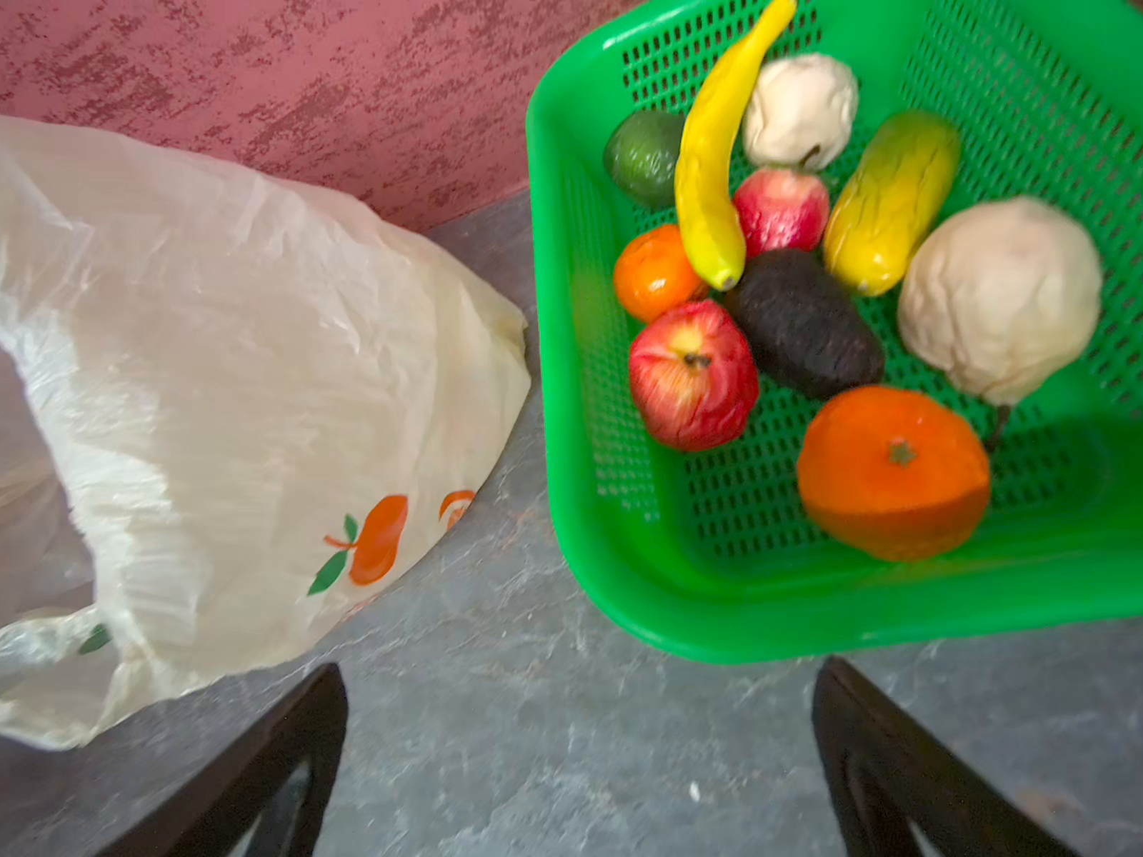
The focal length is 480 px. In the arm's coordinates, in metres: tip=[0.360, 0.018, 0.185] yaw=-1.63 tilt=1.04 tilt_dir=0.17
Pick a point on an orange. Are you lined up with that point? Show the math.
Orange: pixel (892, 468)
Spot straight below the gripper: (697, 707)
Offset right in the picture ≈ 0.098 m
Offset up in the picture ≈ 0.077 m
Picture right, in the arm's axes = (cos(yaw), sin(yaw)) = (cos(-1.63), sin(-1.63)) = (-0.059, -0.998)
Picture up, in the arm's axes = (-sin(yaw), cos(yaw)) = (0.998, -0.059)
Move = offset right · picture right + offset up · picture up = 0.098 · (-0.059, -0.998) + 0.077 · (0.998, -0.059) = (0.071, -0.102) m
Target = tip + move = (0.360, 0.018) + (0.071, -0.102) = (0.431, -0.084) m
Length of the move = √(0.071² + (-0.102)²) = 0.124 m
Lined up (within 0.02 m)? 0.124 ≥ 0.02, so no
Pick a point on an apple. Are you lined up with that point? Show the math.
Apple: pixel (692, 370)
Spot straight below the gripper: (697, 707)
Offset right in the picture ≈ 0.027 m
Offset up in the picture ≈ 0.129 m
Picture right, in the arm's axes = (cos(yaw), sin(yaw)) = (cos(-1.63), sin(-1.63)) = (-0.059, -0.998)
Picture up, in the arm's axes = (-sin(yaw), cos(yaw)) = (0.998, -0.059)
Move = offset right · picture right + offset up · picture up = 0.027 · (-0.059, -0.998) + 0.129 · (0.998, -0.059) = (0.127, -0.035) m
Target = tip + move = (0.360, 0.018) + (0.127, -0.035) = (0.487, -0.017) m
Length of the move = √(0.127² + (-0.035)²) = 0.132 m
Lined up (within 0.02 m)? 0.132 ≥ 0.02, so no
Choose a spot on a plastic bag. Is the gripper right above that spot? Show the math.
Plastic bag: pixel (192, 358)
Spot straight below the gripper: (697, 707)
Offset right in the picture ≈ -0.137 m
Offset up in the picture ≈ 0.102 m
Picture right, in the arm's axes = (cos(yaw), sin(yaw)) = (cos(-1.63), sin(-1.63)) = (-0.059, -0.998)
Picture up, in the arm's axes = (-sin(yaw), cos(yaw)) = (0.998, -0.059)
Move = offset right · picture right + offset up · picture up = -0.137 · (-0.059, -0.998) + 0.102 · (0.998, -0.059) = (0.110, 0.131) m
Target = tip + move = (0.360, 0.018) + (0.110, 0.131) = (0.470, 0.149) m
Length of the move = √(0.110² + 0.131²) = 0.171 m
Lined up (within 0.02 m)? 0.171 ≥ 0.02, so no
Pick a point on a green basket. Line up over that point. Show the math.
Green basket: pixel (1097, 120)
Spot straight below the gripper: (697, 707)
Offset right in the picture ≈ 0.205 m
Offset up in the picture ≈ 0.194 m
Picture right, in the arm's axes = (cos(yaw), sin(yaw)) = (cos(-1.63), sin(-1.63)) = (-0.059, -0.998)
Picture up, in the arm's axes = (-sin(yaw), cos(yaw)) = (0.998, -0.059)
Move = offset right · picture right + offset up · picture up = 0.205 · (-0.059, -0.998) + 0.194 · (0.998, -0.059) = (0.182, -0.216) m
Target = tip + move = (0.360, 0.018) + (0.182, -0.216) = (0.542, -0.198) m
Length of the move = √(0.182² + (-0.216)²) = 0.282 m
Lined up before the move (within 0.02 m)? 0.282 ≥ 0.02, so no
